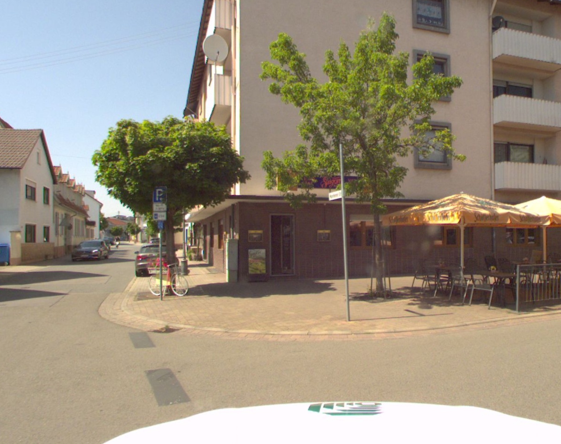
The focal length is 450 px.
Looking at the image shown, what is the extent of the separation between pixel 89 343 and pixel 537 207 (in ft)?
36.1

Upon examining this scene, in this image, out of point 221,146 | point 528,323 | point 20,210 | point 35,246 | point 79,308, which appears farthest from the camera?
point 35,246

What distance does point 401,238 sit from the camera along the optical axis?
17.4 metres

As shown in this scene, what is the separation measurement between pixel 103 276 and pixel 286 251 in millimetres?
8268

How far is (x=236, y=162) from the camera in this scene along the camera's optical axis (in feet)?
44.0

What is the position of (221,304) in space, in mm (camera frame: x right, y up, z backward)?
(-1364, -2003, -11302)

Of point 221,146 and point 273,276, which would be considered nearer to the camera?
point 221,146

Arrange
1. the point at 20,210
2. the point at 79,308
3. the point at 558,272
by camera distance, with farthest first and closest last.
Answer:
the point at 20,210, the point at 79,308, the point at 558,272

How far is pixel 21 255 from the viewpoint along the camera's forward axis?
3012cm

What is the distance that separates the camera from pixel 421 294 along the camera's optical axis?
11.7 metres

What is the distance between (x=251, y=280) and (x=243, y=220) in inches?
81.2

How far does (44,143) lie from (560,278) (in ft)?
114

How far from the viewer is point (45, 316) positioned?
1052cm

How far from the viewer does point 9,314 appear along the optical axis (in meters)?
10.9

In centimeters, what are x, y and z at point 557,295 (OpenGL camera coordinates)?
(746, -196, -1122)

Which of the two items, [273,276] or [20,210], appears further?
[20,210]

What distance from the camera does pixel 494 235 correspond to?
1834cm

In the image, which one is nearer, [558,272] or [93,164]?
[558,272]

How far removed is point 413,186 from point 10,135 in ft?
93.4

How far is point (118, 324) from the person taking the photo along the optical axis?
9.48 meters

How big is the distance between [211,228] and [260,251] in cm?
1076

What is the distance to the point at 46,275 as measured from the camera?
21.7 metres

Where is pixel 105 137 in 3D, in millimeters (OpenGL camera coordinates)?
(-4352, 2113, -12281)
